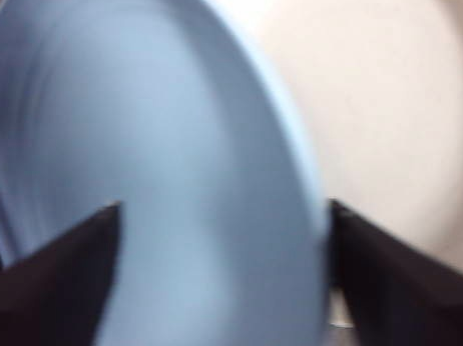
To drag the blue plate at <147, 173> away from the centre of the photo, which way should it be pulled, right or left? Left
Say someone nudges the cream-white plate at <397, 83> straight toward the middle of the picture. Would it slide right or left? Left
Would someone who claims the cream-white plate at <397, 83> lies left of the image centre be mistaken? Yes
